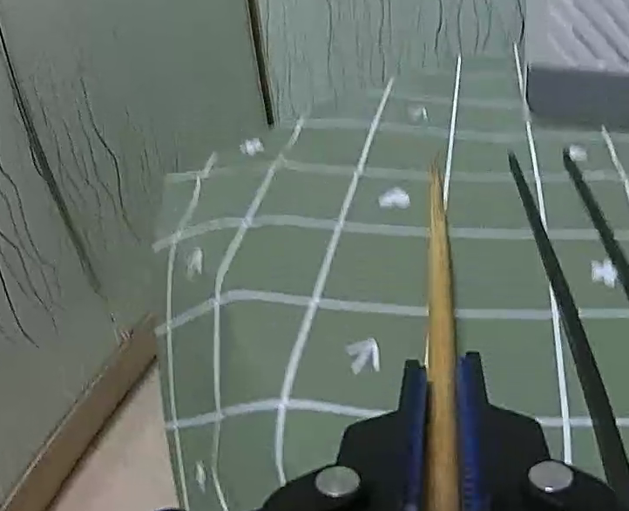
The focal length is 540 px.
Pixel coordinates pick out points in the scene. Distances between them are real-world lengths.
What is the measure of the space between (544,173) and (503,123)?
0.066 m

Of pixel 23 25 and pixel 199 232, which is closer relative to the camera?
pixel 199 232

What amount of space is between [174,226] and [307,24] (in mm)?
612

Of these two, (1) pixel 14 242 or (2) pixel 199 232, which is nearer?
(2) pixel 199 232

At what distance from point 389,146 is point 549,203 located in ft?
0.336

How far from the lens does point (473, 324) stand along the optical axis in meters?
0.198

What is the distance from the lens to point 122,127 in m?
0.665

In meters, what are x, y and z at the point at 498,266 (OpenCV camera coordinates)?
(0.078, 0.005, 0.219)

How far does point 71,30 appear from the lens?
1.807 feet

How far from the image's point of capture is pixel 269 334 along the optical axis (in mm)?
211

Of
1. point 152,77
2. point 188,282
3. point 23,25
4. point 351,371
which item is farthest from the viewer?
point 152,77

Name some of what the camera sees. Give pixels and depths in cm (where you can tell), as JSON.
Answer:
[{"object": "light wooden chopstick", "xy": [439, 281]}, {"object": "green checked mat", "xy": [298, 281], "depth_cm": 23.1}]

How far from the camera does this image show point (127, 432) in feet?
2.416

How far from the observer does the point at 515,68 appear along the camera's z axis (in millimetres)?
387

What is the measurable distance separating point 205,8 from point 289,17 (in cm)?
14.2

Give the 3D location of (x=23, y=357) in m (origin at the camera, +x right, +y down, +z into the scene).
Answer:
(-0.363, 0.121, 0.581)

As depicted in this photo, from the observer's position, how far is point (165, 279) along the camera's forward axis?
280mm

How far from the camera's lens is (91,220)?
2.143 ft
